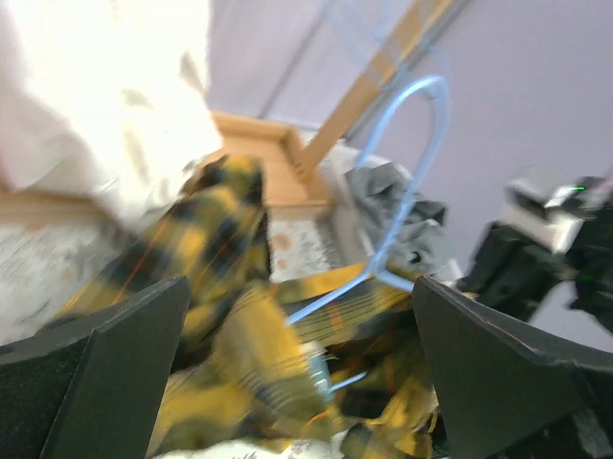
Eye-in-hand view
### Which is the more distant of point (x=185, y=75) and point (x=244, y=311)?
Point (x=185, y=75).

### Where along the depth axis is point (x=300, y=271), counting from the camera?
69.5 centimeters.

### How far are point (x=244, y=311) and point (x=381, y=196) from each other?
57.3 centimeters.

### How far is point (x=149, y=207) from me, looking through this camera?
48.6 centimeters.

### Which one's nearer, point (x=336, y=230) or point (x=525, y=254)?
Point (x=525, y=254).

### Give me the depth of point (x=381, y=196).
73.9 centimeters.

